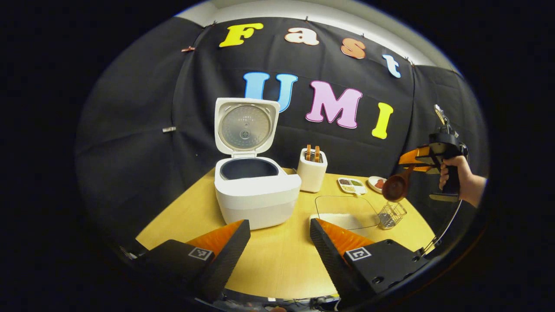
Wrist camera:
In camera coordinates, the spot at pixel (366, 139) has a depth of 77.3 centimetres.
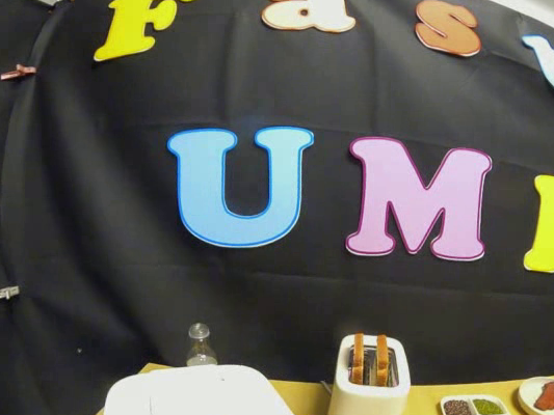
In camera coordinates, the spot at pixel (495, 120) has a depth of 67.6 centimetres.
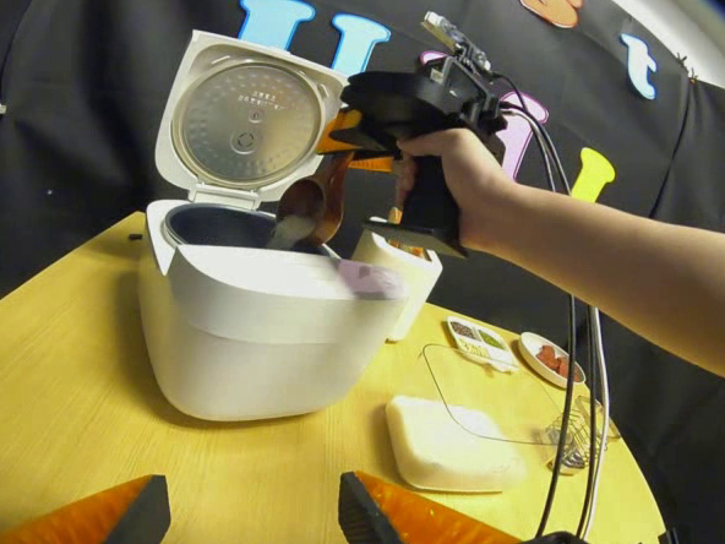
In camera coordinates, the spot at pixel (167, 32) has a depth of 59.5 centimetres.
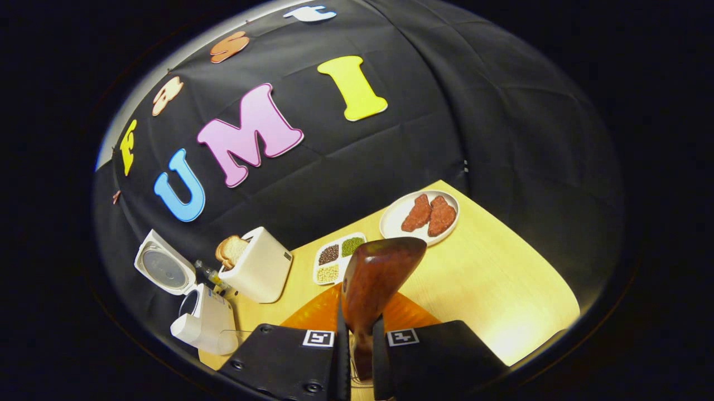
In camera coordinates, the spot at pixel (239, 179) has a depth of 53.5 centimetres.
